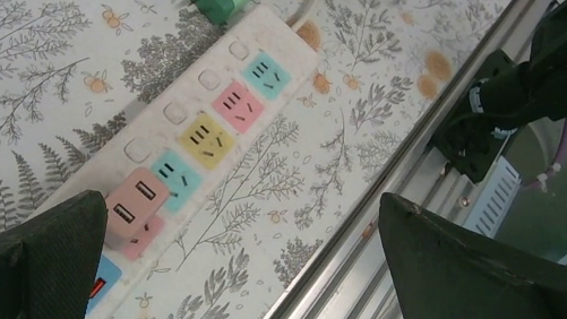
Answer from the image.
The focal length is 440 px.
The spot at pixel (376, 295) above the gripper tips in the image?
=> No.
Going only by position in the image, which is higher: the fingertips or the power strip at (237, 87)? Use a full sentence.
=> The power strip at (237, 87) is higher in the image.
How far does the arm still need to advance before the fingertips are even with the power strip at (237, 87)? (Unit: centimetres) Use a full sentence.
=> Along the tool axis, the power strip at (237, 87) sits beyond the tool tip by 18.3 cm.
